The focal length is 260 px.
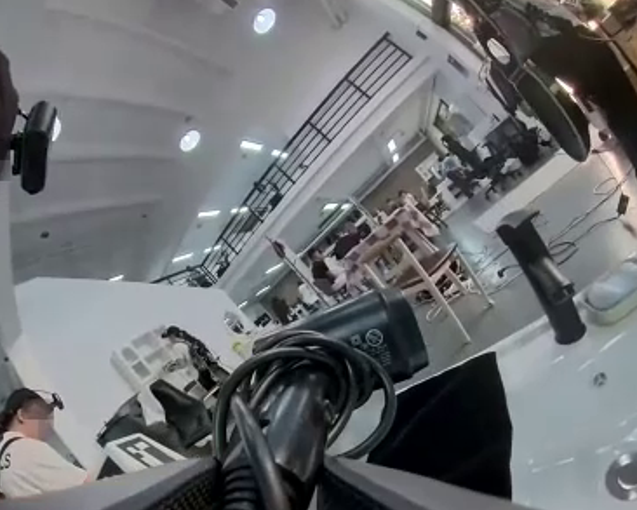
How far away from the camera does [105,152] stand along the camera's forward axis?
14.413 feet

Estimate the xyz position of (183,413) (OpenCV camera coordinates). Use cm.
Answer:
(-101.2, 117.5, 156.3)

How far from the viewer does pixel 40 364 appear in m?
1.553

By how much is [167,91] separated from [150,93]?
388mm

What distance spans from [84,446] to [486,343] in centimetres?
315.4

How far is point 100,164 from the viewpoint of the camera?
443.4 centimetres

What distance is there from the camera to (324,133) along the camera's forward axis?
6.145 meters

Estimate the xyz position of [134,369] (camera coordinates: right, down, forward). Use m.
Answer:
(-2.444, 1.439, 2.714)

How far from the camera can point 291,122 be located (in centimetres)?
626.3

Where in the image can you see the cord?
(261,465)

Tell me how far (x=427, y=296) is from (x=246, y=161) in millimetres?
5886

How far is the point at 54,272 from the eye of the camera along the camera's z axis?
4587mm

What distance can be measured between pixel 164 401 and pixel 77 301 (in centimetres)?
285.9

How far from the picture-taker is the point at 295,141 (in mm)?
6389

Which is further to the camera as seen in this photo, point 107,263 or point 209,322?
point 107,263

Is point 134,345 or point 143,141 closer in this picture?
point 134,345

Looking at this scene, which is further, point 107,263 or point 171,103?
point 107,263

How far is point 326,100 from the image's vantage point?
5.873 metres
